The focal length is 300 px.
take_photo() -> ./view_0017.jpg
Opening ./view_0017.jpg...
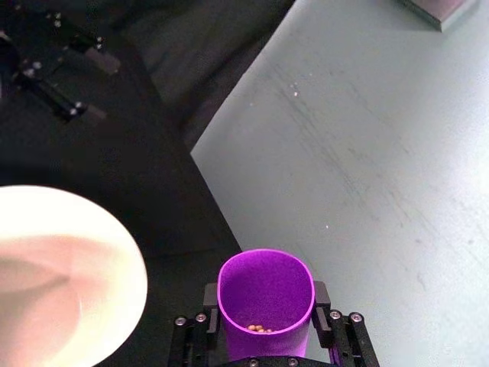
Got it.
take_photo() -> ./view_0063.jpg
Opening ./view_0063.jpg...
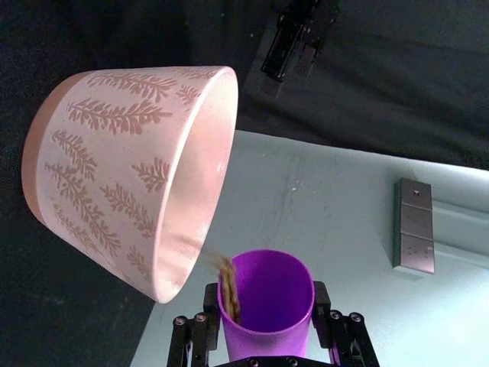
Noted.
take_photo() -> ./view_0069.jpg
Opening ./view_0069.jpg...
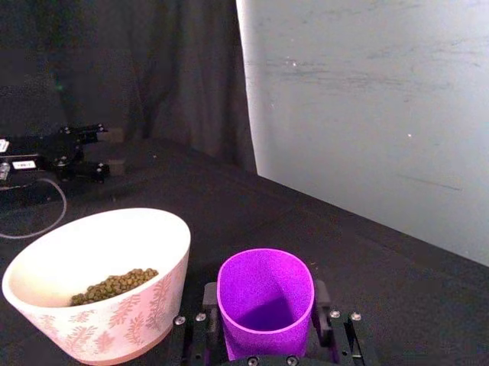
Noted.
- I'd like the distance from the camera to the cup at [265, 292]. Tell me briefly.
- 6.8 inches or so.
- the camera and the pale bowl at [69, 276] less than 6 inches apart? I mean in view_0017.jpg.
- no
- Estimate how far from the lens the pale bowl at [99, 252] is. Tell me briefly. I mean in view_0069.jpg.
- Estimated at 11.4 inches.
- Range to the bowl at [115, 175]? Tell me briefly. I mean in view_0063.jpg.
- I'd say 4.7 inches.
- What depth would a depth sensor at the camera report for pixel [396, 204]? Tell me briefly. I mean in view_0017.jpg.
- Its depth is about 24.3 inches.
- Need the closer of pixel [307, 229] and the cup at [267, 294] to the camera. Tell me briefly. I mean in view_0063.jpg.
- The cup at [267, 294] is closest.
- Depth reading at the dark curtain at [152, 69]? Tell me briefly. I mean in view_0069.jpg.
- Estimated at 32.9 inches.
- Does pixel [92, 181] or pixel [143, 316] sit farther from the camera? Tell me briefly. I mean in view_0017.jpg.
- Pixel [92, 181] lies farther out.
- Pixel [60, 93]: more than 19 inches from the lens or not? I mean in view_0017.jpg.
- no
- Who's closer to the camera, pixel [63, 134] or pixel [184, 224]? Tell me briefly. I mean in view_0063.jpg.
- Pixel [63, 134] is nearer the lens.
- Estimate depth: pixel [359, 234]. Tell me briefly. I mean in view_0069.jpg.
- Maybe 14.4 inches.
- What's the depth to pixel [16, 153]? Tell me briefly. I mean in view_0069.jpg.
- It's 13.8 inches away.
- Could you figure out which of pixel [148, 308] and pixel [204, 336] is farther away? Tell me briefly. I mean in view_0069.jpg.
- Pixel [148, 308] sits farther back.
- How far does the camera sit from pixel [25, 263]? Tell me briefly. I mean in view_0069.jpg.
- That's 9.1 inches.
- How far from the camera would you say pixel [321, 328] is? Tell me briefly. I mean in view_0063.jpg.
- Close to 5.6 inches.
